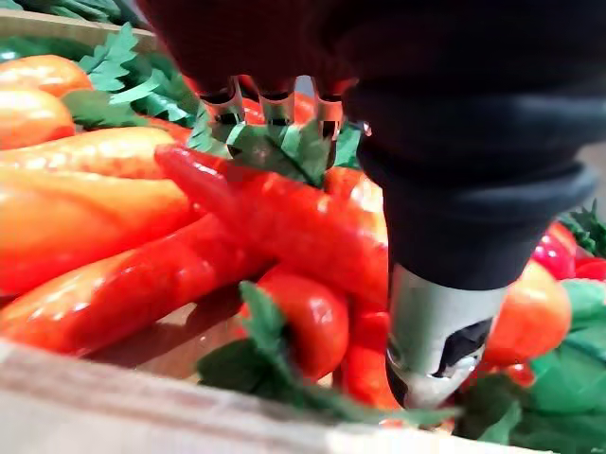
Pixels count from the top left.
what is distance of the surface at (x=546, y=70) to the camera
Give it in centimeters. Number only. 4.1
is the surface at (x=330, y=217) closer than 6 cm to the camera no
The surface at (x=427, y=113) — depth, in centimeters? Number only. 5.0
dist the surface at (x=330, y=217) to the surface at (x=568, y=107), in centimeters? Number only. 7.7
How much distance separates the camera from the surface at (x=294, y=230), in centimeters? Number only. 11.6
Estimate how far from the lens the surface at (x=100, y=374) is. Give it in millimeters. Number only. 90
